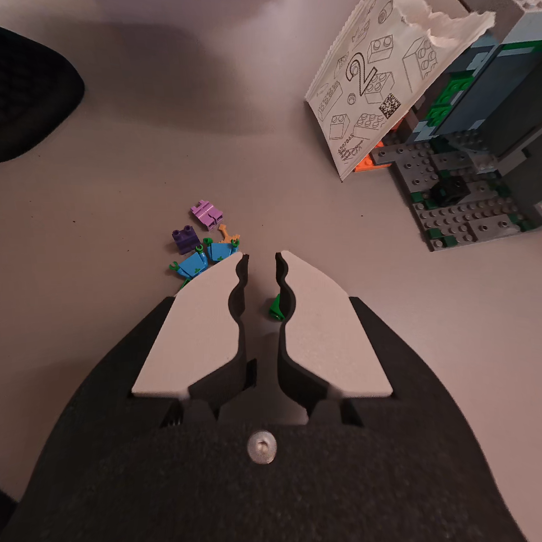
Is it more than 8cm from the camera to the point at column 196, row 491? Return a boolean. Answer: false
